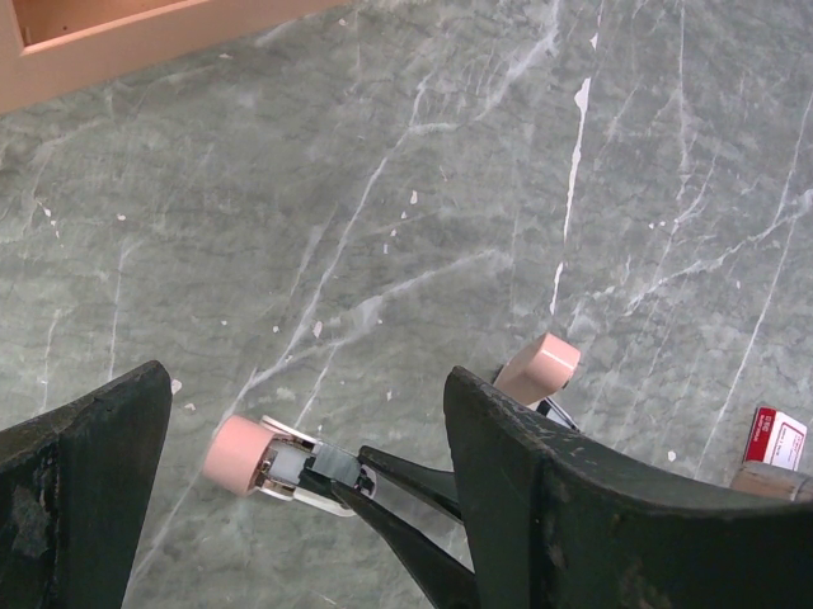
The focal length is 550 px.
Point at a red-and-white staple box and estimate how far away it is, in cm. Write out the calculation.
Pixel: (774, 437)
Endpoints: (751, 433), (803, 447)
Size in the image = √((803 − 751)² + (447 − 433)²) = 54 px
Actual size ≈ 3.8 cm
Distance from the camera = focal length × actual size / size in the image = 550 × 3.8 / 54 = 38.7 cm
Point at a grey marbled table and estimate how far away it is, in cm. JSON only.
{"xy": [297, 190], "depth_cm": 24.9}
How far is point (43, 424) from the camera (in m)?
0.097
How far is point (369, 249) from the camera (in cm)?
26.2
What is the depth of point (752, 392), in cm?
37.7
